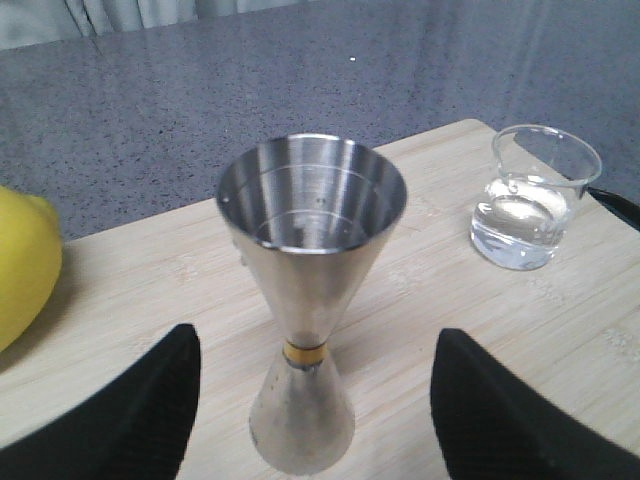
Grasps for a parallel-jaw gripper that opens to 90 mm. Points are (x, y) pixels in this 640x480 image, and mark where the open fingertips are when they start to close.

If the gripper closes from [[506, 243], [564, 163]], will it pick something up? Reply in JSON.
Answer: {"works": true}

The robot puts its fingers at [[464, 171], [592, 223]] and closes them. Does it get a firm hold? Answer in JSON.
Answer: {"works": true}

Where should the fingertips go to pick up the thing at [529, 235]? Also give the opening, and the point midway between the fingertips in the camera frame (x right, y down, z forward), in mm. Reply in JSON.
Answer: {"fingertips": [[465, 152], [613, 233]], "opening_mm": 87, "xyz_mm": [112, -16, 262]}

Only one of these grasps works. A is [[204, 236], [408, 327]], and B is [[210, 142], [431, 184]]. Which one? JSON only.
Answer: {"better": "A", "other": "misses"}

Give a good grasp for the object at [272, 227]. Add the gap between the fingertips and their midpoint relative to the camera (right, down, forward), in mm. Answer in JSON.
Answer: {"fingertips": [[184, 263], [433, 272]], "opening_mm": 70, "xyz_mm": [-3, 14, 139]}

